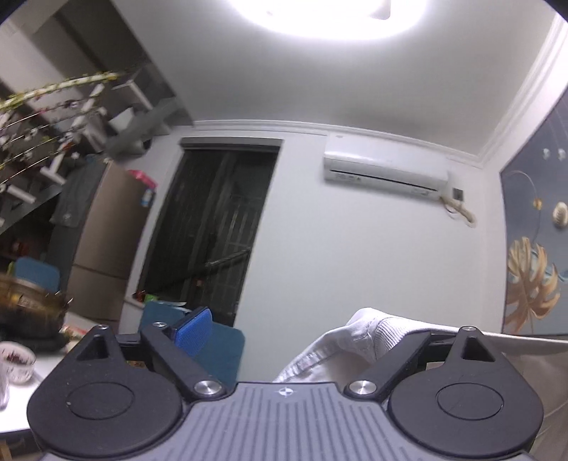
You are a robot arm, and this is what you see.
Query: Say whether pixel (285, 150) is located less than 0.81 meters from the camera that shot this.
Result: No.
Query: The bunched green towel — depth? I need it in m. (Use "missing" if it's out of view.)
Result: missing
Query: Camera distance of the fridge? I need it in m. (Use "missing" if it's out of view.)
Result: Approximately 1.56 meters.
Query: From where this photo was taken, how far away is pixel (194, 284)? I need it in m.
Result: Its depth is about 1.89 meters.
